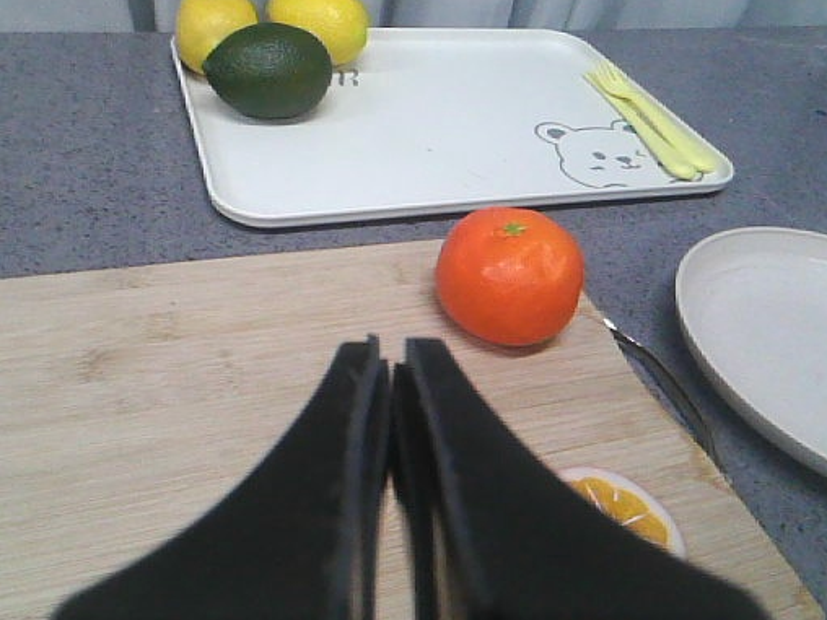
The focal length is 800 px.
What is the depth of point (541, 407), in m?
0.359
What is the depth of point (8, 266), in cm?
40.5
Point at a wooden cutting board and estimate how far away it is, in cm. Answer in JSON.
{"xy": [61, 417], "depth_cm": 31.7}
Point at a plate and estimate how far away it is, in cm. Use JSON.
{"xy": [791, 314], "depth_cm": 46.0}
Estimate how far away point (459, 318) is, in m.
0.376
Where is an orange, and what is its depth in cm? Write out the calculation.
Position in the image: (510, 266)
Edges: (438, 257), (578, 292)
Span in the image = sqrt((578 - 438)^2 + (292 - 257)^2) = 144 px
True span ≈ 6.7 cm
Distance from the camera = focal length * true span / span in the image = 800 * 6.7 / 144 = 37.2 cm
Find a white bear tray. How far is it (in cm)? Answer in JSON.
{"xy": [448, 119], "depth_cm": 60.0}
